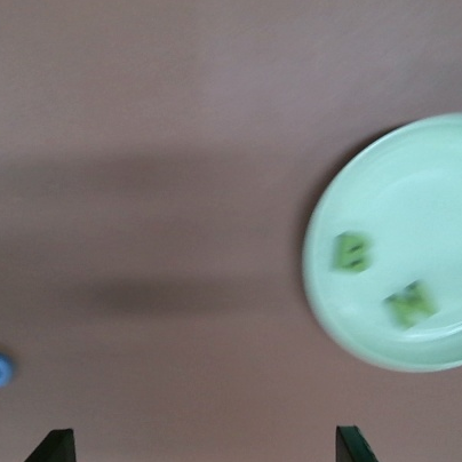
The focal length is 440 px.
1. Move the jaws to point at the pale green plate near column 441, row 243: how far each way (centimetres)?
right: 17.7; up: 6.2
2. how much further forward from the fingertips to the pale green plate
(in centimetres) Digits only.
19.3
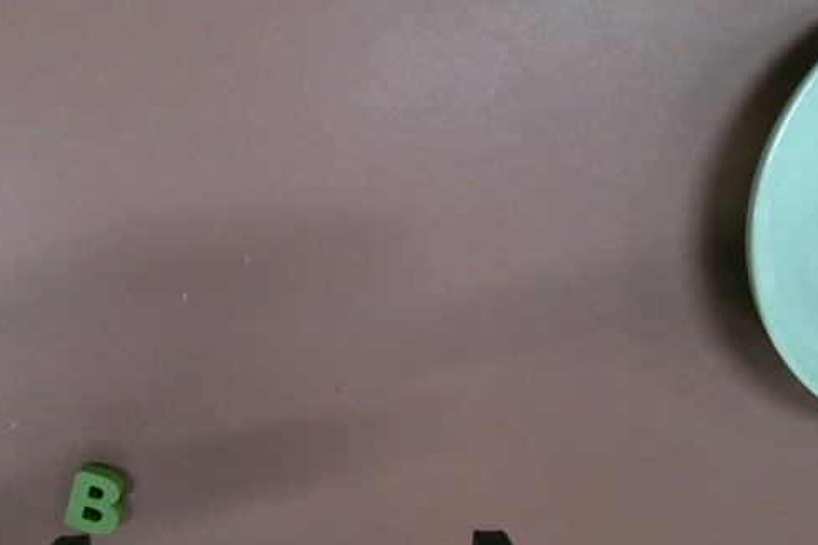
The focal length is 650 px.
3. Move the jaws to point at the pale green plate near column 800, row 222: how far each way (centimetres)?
right: 21.6; up: 8.4
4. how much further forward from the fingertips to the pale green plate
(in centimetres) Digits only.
11.9
